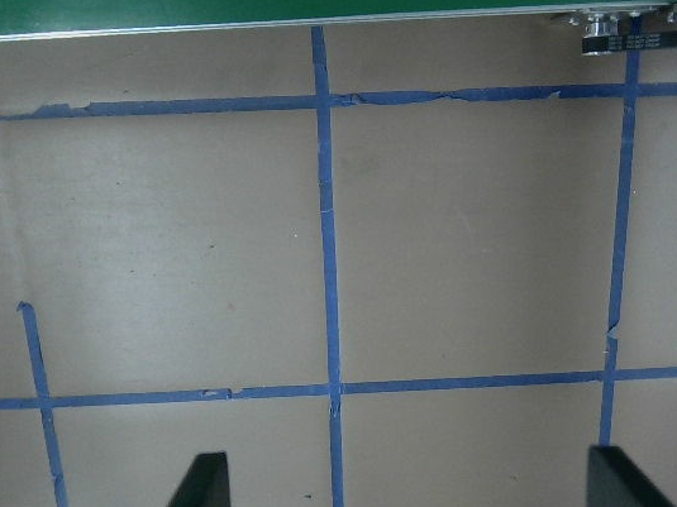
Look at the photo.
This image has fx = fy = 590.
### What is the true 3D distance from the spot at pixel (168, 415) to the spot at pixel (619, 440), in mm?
Close to 401 mm.

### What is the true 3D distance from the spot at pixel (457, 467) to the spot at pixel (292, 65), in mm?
Close to 374 mm.

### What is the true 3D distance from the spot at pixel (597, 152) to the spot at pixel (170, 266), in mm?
Close to 355 mm.

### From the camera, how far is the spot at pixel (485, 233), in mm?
The camera is 476 mm from the spot at pixel (485, 233).

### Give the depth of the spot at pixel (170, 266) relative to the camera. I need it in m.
0.482 m from the camera.

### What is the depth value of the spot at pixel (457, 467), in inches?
Approximately 20.8 in.

